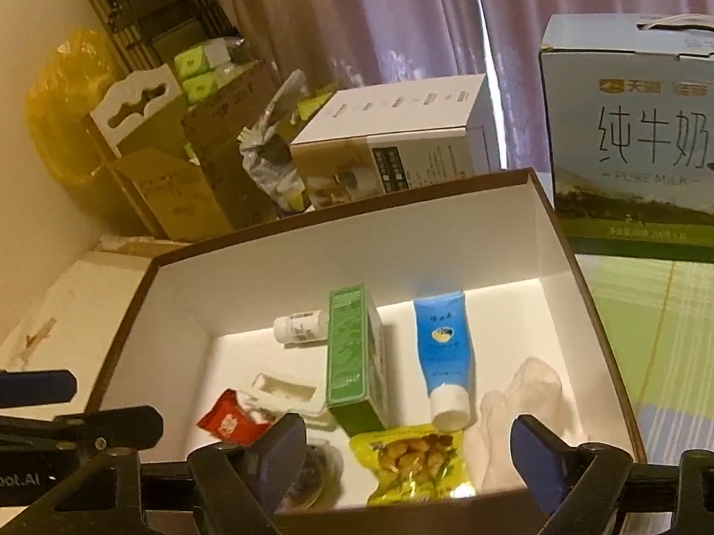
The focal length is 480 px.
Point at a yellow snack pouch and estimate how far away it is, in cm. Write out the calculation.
Location: (413, 462)
Opposite edges: (367, 470), (462, 457)
Size in pixels = sqrt((462 - 367)**2 + (470 - 457)**2) = 96 px
Actual size ~ 6.6 cm
Distance = focal length * actual size / size in pixels = 480 * 6.6 / 96 = 33.0 cm
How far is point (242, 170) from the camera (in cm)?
113.5
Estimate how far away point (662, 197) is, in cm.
36.1
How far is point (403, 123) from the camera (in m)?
0.42
